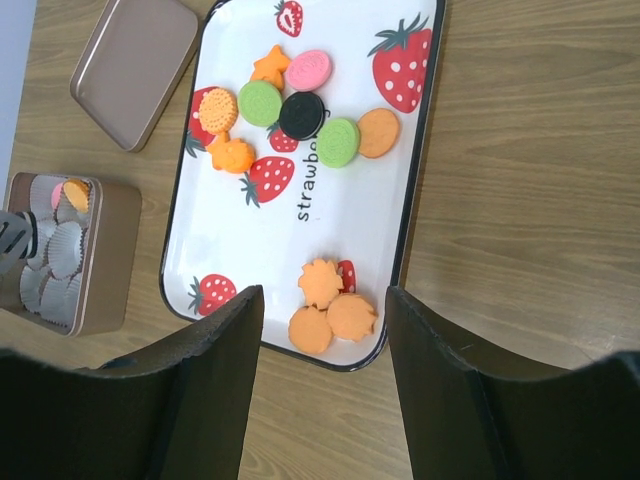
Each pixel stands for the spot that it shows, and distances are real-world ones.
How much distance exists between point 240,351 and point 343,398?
25.8 cm

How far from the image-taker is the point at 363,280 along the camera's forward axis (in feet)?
1.097

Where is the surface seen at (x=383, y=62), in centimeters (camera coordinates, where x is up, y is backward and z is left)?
(15.7, -33.7, -5.1)

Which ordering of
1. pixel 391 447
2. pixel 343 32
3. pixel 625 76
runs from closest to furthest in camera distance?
1. pixel 625 76
2. pixel 391 447
3. pixel 343 32

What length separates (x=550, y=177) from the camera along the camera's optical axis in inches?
11.07

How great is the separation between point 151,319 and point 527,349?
392mm

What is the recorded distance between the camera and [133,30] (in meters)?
0.505

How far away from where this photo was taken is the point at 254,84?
1.219ft

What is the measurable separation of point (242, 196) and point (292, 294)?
0.115 m

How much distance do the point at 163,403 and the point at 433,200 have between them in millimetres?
284

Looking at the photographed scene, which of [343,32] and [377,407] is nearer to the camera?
[377,407]

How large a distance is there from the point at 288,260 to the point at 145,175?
234 millimetres

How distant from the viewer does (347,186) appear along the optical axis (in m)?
0.348

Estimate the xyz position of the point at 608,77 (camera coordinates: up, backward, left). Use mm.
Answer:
(116, -269, -198)

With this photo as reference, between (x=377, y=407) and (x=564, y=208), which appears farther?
(x=377, y=407)

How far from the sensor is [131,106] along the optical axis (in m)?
0.497

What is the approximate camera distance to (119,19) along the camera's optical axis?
20.45 inches

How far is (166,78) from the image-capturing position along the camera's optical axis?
0.471 m

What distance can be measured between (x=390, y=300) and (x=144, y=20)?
53.5 cm

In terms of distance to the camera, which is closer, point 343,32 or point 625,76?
point 625,76

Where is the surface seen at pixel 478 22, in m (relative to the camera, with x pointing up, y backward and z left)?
(0.178, -0.311, -0.124)

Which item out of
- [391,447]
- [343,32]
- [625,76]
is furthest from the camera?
[343,32]

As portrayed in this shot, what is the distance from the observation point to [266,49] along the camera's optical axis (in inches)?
15.47
